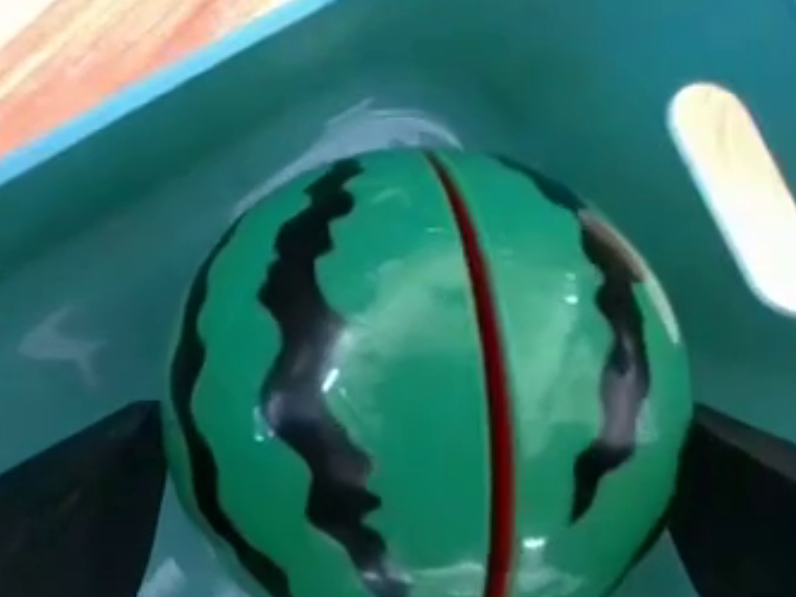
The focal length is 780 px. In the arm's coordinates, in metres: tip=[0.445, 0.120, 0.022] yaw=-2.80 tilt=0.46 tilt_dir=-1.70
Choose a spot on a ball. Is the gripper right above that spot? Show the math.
Ball: at (427, 394)
Spot straight below the gripper: (406, 429)
Offset right in the picture ≈ -0.007 m, ignoring height (the point only appears right of the landing spot because of the viewpoint)
Offset up in the picture ≈ 0.007 m
Picture right, in the arm's axes = (cos(yaw), sin(yaw)) = (cos(-2.80), sin(-2.80)) = (-0.942, -0.335)
Picture up, in the arm's axes = (-sin(yaw), cos(yaw)) = (0.335, -0.942)
Move = offset right × picture right + offset up × picture up = -0.007 × (-0.942, -0.335) + 0.007 × (0.335, -0.942) = (0.009, -0.004) m
Goal = tip + move = (0.445, 0.120) + (0.009, -0.004) = (0.454, 0.116) m
Length of the move = √(0.009² + (-0.004)²) = 0.010 m
Lined up (within 0.02 m)? 0.010 < 0.02, so yes
